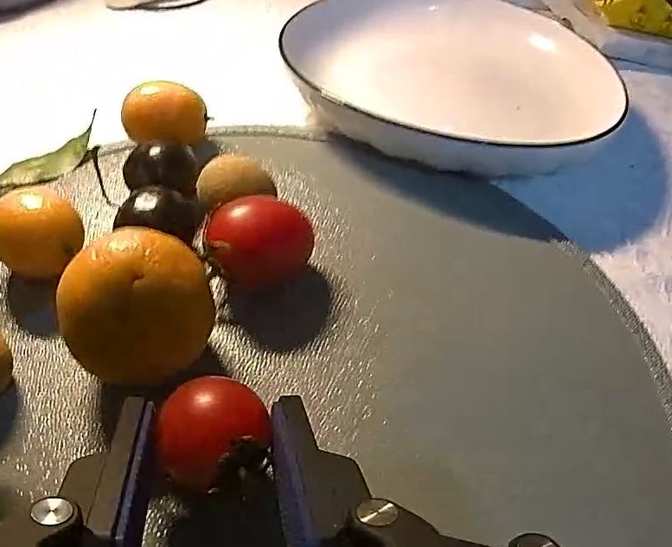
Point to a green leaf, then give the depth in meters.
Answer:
[44, 164], 0.215 meters

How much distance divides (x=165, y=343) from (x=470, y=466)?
0.088 meters

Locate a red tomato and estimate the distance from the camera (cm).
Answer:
(209,429), 10.6 cm

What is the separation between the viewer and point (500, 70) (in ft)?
0.910

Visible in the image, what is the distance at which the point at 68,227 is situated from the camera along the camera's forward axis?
0.527ft

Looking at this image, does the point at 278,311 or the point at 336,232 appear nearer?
the point at 278,311

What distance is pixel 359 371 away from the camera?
15.5cm

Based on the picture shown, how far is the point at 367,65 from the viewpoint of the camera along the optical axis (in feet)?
0.904

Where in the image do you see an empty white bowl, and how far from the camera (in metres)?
[451,77], 0.270 metres

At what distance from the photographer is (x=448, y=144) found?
7.46 inches

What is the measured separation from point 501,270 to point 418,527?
0.397 feet

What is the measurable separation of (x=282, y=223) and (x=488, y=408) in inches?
3.24

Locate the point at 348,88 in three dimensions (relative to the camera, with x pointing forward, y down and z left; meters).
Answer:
(0.258, -0.092, -0.009)

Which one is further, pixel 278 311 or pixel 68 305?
pixel 278 311

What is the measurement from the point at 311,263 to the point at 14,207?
0.104 meters

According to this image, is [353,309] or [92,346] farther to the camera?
[353,309]

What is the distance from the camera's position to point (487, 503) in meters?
0.130

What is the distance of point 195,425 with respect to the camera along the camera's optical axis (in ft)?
0.349

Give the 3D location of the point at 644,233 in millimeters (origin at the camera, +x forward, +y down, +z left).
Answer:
(204, -17, -136)

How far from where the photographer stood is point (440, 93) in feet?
0.853
